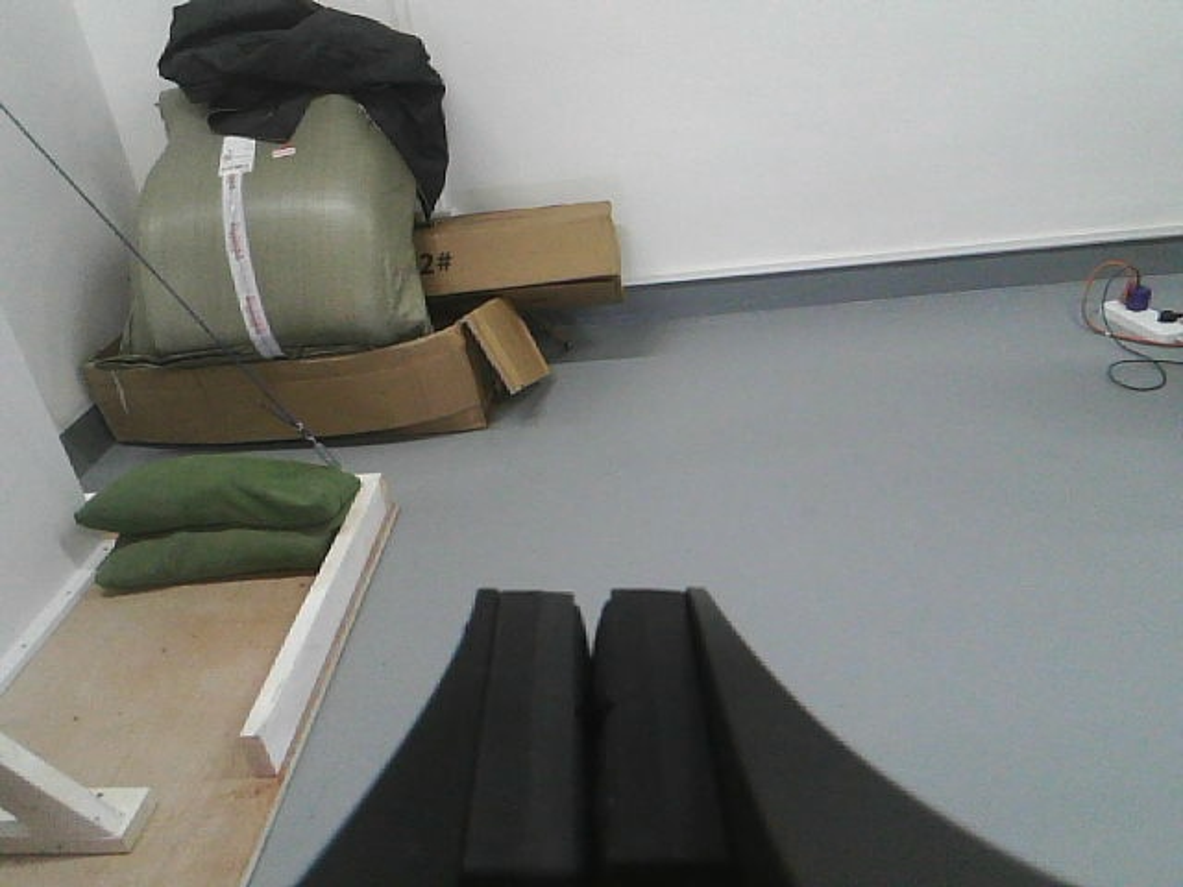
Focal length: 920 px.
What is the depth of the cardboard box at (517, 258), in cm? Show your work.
Actual span ~ 24.0 cm
Edge pixels: (513, 211), (523, 307)
Span in the image = sqrt((523 - 513)**2 + (307 - 211)**2) = 97 px
Depth = focal length * actual span / span in the image = 920 * 24.0 / 97 = 227.6 cm
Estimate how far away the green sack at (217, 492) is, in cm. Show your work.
Actual span ~ 45.7 cm
Edge pixels: (94, 498), (360, 486)
Span in the image = sqrt((360 - 94)**2 + (498 - 486)**2) = 266 px
Depth = focal length * actual span / span in the image = 920 * 45.7 / 266 = 158.1 cm
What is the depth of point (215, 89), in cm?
199.6
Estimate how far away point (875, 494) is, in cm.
168.6
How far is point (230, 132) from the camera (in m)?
1.998
